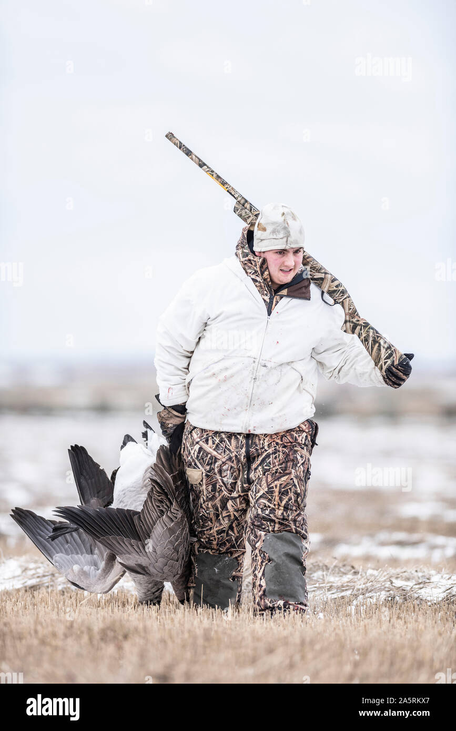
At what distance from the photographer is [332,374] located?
15.7 ft

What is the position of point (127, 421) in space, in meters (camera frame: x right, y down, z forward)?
(-4.39, 2.44, 33.03)

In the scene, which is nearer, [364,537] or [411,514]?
[364,537]

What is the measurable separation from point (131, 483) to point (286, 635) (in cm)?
160

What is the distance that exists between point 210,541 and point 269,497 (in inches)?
21.5

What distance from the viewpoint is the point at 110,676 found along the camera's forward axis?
3.25 m

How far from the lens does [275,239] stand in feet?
14.0

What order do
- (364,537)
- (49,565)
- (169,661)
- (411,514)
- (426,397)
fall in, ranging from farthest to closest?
(426,397), (411,514), (364,537), (49,565), (169,661)

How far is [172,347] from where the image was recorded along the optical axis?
4574 millimetres

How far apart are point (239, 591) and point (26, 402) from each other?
34956 mm

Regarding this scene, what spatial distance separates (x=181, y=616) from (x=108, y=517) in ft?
2.35

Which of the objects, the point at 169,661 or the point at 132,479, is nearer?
the point at 169,661

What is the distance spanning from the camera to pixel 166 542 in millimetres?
4355

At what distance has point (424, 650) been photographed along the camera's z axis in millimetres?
3572

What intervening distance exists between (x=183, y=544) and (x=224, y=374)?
3.36 feet

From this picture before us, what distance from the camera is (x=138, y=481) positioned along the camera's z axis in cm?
484

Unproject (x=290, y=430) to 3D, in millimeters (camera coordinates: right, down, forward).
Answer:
(370, 384, 4492)

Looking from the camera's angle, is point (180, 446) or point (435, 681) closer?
point (435, 681)

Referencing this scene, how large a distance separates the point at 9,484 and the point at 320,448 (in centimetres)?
1084

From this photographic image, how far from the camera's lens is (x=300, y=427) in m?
4.54

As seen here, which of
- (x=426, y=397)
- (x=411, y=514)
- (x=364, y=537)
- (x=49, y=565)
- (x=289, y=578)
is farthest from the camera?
(x=426, y=397)

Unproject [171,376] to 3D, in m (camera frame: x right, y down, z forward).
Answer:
(-0.35, 0.07, 4.63)
